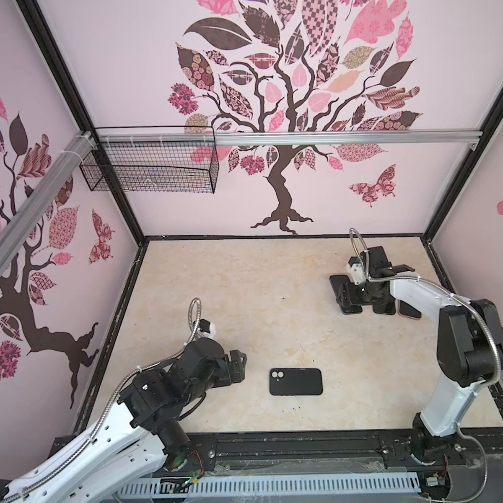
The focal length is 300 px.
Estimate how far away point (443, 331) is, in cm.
52.6
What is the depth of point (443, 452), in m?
0.697
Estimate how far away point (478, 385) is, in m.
0.540
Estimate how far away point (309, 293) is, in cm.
106.6
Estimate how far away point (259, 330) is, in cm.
97.2
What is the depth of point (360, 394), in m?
0.850
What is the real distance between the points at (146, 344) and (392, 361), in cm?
75.3
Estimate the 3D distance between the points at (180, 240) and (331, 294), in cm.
66.1
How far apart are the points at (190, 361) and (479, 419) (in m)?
0.785
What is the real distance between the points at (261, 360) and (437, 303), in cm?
54.1
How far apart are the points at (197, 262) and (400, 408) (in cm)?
82.0
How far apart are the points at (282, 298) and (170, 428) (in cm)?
52.4
